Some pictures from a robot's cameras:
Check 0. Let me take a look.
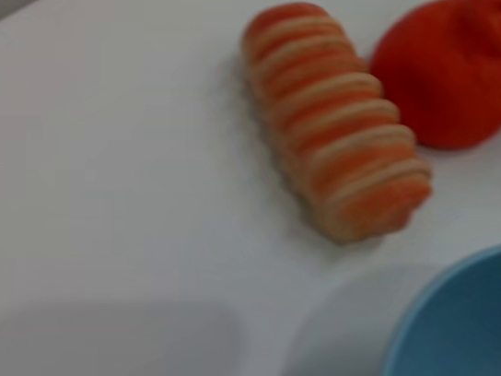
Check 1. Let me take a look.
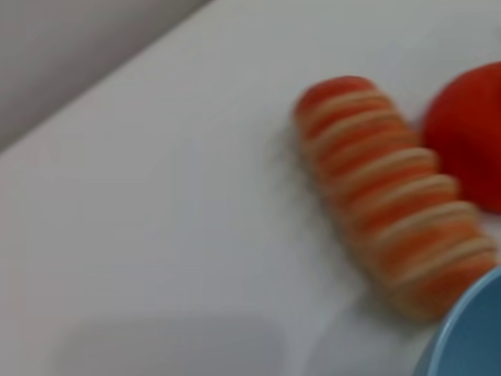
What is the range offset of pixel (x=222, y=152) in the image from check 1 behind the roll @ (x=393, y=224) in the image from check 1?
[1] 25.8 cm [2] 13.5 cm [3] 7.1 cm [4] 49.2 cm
3
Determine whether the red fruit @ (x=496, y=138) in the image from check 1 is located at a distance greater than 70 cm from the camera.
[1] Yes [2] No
2
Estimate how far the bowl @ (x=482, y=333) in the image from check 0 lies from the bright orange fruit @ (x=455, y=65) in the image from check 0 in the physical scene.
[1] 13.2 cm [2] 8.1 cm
1
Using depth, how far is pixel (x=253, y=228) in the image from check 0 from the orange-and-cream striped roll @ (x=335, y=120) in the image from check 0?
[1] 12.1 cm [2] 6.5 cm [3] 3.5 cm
2
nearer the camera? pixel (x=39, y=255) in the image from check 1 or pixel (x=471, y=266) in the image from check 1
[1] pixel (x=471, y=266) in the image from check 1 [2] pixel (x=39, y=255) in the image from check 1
1
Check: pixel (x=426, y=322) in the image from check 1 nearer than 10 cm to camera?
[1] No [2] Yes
1
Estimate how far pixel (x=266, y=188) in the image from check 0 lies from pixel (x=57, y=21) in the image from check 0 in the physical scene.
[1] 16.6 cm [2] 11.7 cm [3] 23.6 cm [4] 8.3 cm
1
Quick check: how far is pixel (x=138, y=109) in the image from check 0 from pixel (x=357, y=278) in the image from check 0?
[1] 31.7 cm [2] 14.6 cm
2
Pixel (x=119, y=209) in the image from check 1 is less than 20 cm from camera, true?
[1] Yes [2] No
2
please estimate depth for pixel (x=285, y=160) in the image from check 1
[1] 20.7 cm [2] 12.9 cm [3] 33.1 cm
3
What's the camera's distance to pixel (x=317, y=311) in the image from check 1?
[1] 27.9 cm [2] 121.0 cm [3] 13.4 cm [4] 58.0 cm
1
